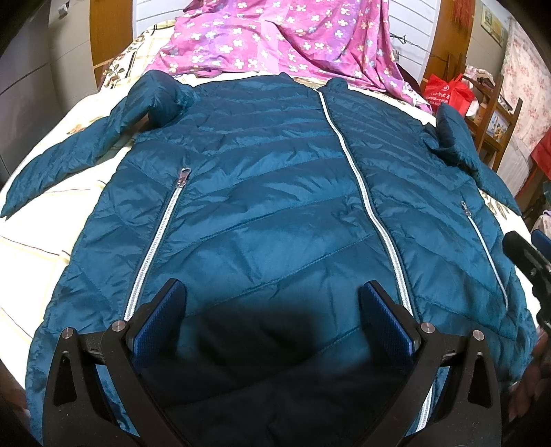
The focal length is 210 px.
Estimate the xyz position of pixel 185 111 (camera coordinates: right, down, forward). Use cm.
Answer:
(-13.6, -17.5, 27.6)

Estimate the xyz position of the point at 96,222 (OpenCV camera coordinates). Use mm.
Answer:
(-152, -2, 137)

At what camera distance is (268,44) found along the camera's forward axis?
0.638m

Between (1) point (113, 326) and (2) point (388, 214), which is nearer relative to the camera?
(1) point (113, 326)

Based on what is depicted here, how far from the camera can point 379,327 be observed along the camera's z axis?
85 millimetres

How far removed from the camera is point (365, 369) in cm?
8.9

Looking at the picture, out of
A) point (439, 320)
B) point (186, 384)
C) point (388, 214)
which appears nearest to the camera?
point (186, 384)

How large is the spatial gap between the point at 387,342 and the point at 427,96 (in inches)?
60.49

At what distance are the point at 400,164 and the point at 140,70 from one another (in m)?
1.003

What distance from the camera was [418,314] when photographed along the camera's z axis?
10.9cm

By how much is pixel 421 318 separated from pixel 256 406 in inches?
4.56

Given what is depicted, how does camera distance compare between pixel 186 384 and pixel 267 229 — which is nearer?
pixel 186 384

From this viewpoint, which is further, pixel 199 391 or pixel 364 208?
pixel 364 208

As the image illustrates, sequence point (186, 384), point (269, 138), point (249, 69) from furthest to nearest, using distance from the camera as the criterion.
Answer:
point (249, 69) → point (269, 138) → point (186, 384)

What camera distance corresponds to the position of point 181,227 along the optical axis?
5.82 inches

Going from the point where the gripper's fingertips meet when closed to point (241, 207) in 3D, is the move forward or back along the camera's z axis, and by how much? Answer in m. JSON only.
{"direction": "forward", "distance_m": 0.028}

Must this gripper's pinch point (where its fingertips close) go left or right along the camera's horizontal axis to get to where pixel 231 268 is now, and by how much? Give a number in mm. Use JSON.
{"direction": "left", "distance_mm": 25}

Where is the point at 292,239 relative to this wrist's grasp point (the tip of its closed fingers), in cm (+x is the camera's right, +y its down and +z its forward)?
(1.3, -2.5, 0.9)

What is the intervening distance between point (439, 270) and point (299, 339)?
125 millimetres

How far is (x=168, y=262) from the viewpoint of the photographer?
0.129 metres

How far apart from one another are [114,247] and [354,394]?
18.6cm

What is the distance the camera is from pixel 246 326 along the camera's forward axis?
10.5 cm

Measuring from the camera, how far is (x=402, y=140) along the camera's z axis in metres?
0.308

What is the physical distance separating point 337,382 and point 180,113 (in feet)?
1.181

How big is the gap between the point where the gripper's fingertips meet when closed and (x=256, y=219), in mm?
46

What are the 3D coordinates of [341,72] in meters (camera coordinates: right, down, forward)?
(0.324, -0.721, 0.773)

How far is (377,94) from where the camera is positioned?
0.617 meters
